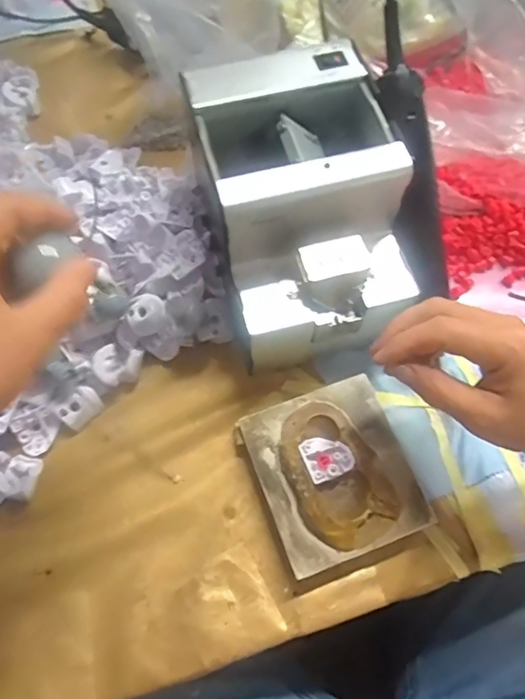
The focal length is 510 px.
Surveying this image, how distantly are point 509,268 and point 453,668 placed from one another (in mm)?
351

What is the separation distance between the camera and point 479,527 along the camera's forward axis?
365 mm

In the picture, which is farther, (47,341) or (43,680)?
(43,680)

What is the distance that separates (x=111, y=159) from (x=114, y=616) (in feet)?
1.18

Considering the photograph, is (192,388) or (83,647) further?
(192,388)

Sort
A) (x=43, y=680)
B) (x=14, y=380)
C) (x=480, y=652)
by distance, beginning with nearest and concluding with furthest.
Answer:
(x=14, y=380) < (x=43, y=680) < (x=480, y=652)

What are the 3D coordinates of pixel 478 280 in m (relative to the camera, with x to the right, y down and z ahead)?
(0.191, -0.060, 0.449)

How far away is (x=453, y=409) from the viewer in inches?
10.70

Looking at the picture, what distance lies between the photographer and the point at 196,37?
0.39m

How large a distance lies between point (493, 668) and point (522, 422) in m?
0.28

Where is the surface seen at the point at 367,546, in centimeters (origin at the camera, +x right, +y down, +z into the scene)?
(6.9, 13.1, 33.8)

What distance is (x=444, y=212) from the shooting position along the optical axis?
45.2cm

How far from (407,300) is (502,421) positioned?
118 millimetres

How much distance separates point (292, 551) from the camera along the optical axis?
1.108 feet

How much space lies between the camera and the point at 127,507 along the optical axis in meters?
0.37

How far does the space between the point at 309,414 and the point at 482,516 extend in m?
0.14

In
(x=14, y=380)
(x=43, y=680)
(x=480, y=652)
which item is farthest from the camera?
(x=480, y=652)

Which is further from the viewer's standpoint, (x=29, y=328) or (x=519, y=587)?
(x=519, y=587)

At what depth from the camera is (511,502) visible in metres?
0.37

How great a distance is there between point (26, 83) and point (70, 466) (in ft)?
1.38

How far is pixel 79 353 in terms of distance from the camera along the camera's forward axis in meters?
0.39

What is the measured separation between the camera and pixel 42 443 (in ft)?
1.27

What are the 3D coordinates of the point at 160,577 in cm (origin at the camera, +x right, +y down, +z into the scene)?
(-7.0, 15.7, 35.0)
